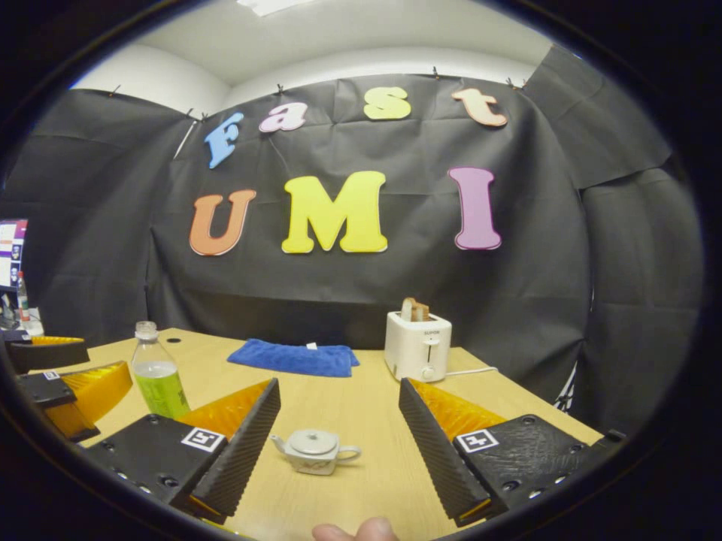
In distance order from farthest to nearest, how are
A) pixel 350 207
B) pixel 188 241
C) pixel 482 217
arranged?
pixel 188 241 > pixel 350 207 > pixel 482 217

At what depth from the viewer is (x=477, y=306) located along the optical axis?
736 millimetres

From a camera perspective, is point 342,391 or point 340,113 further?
point 340,113

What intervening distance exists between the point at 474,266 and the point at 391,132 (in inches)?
24.93

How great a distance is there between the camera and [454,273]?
736 mm

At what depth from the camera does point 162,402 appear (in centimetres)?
15.8

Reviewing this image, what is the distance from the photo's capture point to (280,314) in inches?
32.32

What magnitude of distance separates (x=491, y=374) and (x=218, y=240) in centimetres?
109.1

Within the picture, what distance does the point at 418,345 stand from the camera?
1.655 feet

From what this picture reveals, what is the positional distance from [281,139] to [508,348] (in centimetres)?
127.1

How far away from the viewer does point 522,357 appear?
674 mm

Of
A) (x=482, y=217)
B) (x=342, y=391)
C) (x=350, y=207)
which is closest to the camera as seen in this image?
(x=342, y=391)

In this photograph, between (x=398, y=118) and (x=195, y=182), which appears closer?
(x=398, y=118)

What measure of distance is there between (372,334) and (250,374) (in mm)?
420

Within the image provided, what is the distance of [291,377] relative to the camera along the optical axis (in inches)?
20.80

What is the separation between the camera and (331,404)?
41.0 centimetres

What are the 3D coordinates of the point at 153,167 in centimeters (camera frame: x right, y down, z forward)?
(-110.5, -69.8, 88.0)

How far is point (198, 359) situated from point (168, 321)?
58.2 cm

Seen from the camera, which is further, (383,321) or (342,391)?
(383,321)

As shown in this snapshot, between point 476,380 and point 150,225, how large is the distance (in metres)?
1.565

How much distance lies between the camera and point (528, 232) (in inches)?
26.84

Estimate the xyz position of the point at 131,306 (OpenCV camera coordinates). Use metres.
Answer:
(-1.115, 0.161, 0.796)

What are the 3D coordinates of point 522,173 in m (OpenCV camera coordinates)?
(0.580, -0.405, 0.681)
